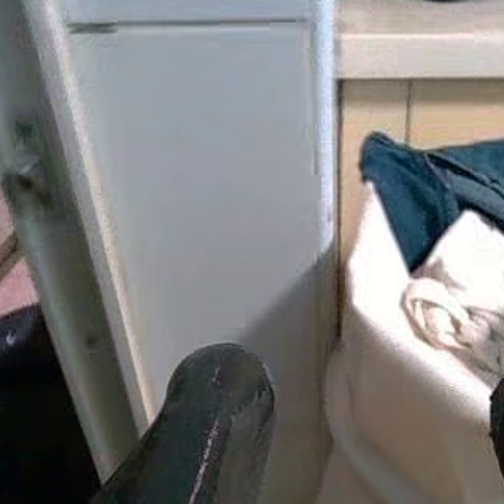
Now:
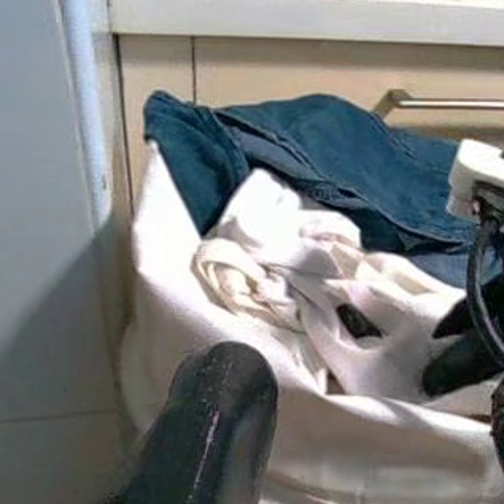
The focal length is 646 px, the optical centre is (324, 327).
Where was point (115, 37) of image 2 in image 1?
[339, 82]
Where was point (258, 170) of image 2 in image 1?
[467, 212]
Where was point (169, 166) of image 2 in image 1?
[384, 206]
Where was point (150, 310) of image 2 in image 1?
[357, 340]
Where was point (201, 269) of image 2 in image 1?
[409, 305]
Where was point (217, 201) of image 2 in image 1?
[425, 241]
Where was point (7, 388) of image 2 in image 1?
hidden
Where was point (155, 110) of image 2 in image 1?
[372, 152]
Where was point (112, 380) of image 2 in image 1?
[313, 401]
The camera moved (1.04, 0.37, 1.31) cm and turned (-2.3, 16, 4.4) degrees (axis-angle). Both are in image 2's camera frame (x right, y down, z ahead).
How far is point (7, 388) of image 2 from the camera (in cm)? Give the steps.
Same point in image 1: hidden, so can't triangulate
Depth ≈ 40.5 cm
